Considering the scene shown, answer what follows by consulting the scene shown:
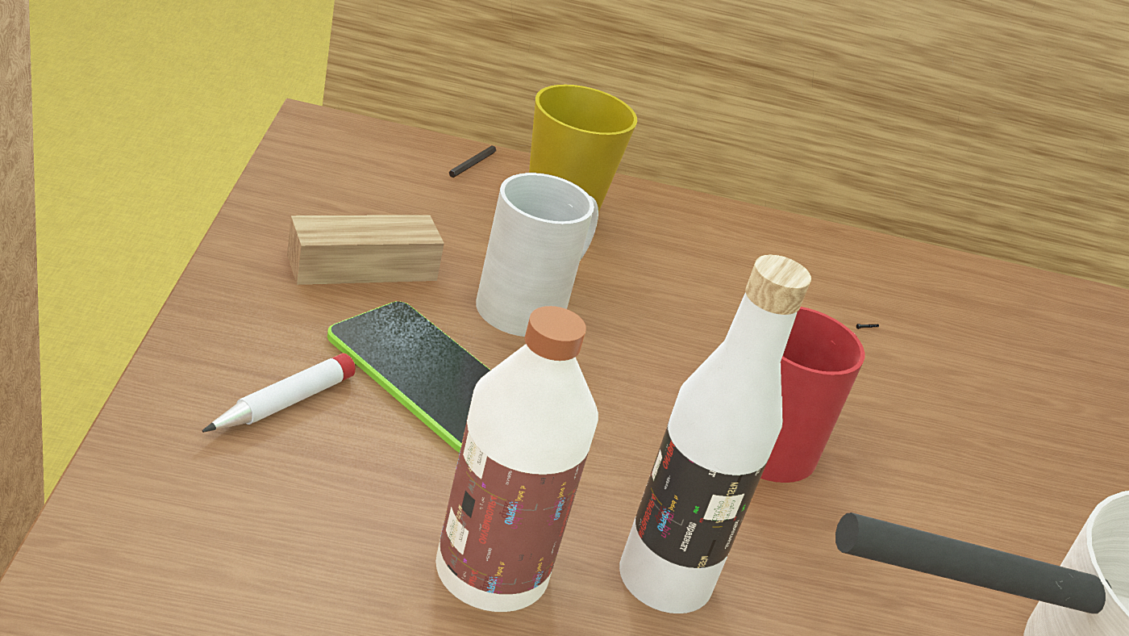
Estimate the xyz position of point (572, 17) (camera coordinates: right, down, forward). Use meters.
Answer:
(0.009, -0.336, 1.375)

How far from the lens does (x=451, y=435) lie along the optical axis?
81.6 centimetres

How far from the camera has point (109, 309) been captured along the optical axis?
206.4cm

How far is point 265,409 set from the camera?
2.598ft

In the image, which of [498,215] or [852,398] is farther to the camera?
[852,398]

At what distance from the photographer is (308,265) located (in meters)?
0.92

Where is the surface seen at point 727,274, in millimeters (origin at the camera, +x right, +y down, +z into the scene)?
(143, -39, 1080)

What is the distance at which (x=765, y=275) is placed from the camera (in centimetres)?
62.9

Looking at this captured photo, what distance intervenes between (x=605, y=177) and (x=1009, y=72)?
1.950 ft

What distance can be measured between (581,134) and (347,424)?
0.33 meters

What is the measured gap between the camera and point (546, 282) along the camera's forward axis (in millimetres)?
912

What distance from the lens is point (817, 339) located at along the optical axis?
34.57 inches

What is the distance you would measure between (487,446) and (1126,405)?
0.65 m

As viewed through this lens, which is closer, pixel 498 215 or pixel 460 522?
pixel 460 522

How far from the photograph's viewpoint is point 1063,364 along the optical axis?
108.0 cm

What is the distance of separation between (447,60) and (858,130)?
482 mm

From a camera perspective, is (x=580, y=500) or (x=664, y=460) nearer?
(x=664, y=460)

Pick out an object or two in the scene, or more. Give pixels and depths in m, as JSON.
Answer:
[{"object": "block", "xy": [364, 248], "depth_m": 0.930}]
